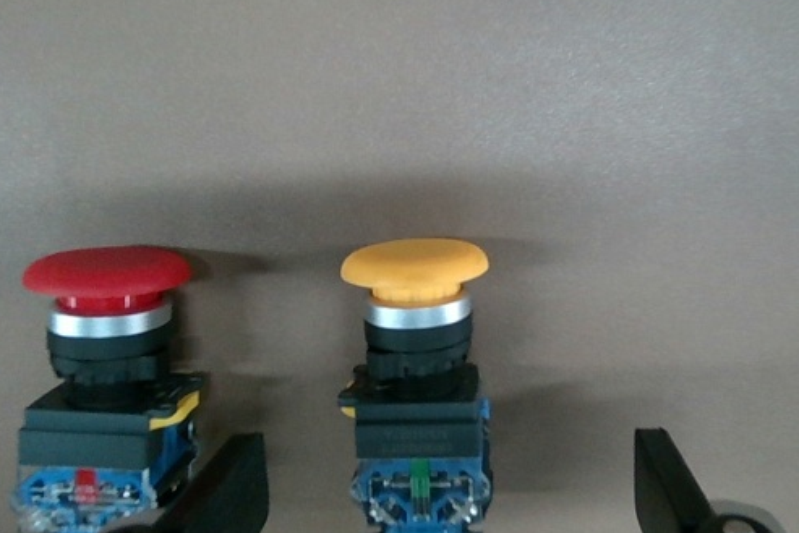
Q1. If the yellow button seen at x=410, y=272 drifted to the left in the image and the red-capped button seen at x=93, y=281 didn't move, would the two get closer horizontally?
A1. yes

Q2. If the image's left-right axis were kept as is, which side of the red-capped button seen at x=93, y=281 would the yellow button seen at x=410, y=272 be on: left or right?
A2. right

